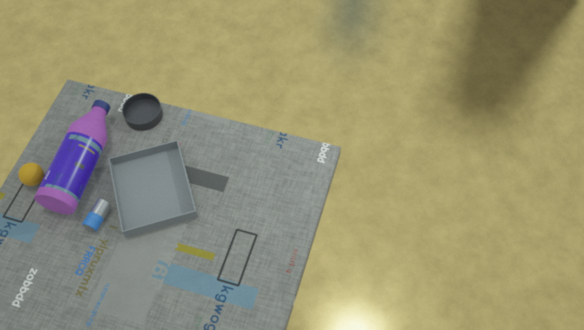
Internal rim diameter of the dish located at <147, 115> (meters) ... 0.07 m
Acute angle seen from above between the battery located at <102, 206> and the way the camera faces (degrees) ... 23 deg
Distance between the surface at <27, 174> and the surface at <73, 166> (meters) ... 0.09 m
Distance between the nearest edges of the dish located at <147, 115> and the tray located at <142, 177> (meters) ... 0.05 m
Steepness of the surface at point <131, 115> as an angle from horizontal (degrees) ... 0 deg
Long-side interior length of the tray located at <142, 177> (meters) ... 0.14 m
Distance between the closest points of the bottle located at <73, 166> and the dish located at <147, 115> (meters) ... 0.02 m
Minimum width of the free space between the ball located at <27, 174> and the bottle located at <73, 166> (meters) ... 0.02 m
